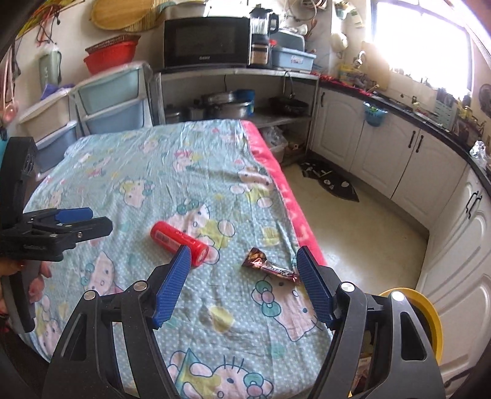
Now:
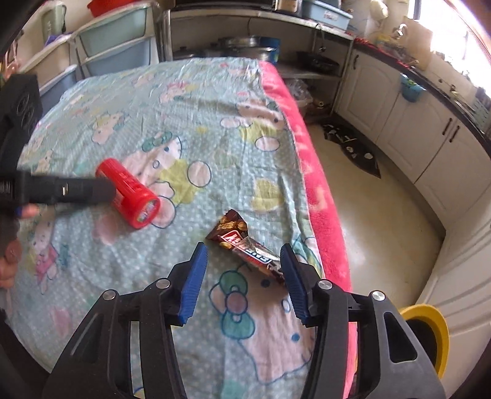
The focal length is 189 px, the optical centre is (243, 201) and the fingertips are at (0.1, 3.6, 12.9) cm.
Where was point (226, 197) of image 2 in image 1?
[247, 241]
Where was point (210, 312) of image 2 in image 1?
[254, 305]
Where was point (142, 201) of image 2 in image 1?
[200, 249]
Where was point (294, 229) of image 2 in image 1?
[291, 253]
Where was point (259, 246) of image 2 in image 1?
[274, 264]
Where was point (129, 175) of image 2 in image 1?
[182, 233]
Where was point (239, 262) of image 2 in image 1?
[264, 274]
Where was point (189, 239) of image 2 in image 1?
[232, 268]
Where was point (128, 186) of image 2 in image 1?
[187, 241]
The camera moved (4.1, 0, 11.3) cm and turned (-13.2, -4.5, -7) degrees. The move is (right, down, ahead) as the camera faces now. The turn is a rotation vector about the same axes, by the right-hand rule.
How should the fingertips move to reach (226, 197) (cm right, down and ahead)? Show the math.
Match in image 1: (247, 241)
Lens distortion: small
Corrected for the turn = (247, 241) rotated by (13.2, 4.5, 7) degrees = (259, 198)
Shift in x = 259 - 226 = 33 px
Pixels from centre = 259 - 243 = 16 px
Depth = (focal length × move right - pixels from centre × move ahead) / shift = (189 × 4.1 - 16 × 11.3) / 33 = (774.9 - 180.8) / 33 = 594.1 / 33 = 18.0 cm
Right of the camera = (x - centre x) × depth / focal length = (226 - 243) × 18.0 / 189 = -1.6 cm
Down from the camera = (y - centre y) × depth / focal length = (197 - 201) × 18.0 / 189 = -0.4 cm
From the fingertips = (right, down, depth) - fingertips = (-1.6, -0.4, 18.0) - (0.1, 3.6, 12.9) = (-1.7, -4.0, 5.1) cm
Between the fingers? no
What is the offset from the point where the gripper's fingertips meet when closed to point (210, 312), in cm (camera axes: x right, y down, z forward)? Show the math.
Match in image 1: (254, 305)
Lens distortion: large, but it has little effect on this depth
Corrected for the turn = (254, 305) rotated by (13.2, 4.5, 7) degrees = (258, 256)
Shift in y = 256 - 312 = -56 px
Pixels from centre = 256 - 201 = 55 px
Depth = (focal length × move down - pixels from centre × move ahead) / shift = (189 × 0 - 55 × 11.3) / (-56) = (0 - 621.5) / (-56) = -621.5 / (-56) = 11.1 cm
Right of the camera ≈ -2.3 cm
Down from the camera ≈ 7.6 cm
From the fingertips = (right, down, depth) - fingertips = (-2.3, 7.6, 11.1) - (0.1, 3.6, 12.9) = (-2.4, 4.0, -1.8) cm
Between the fingers? no
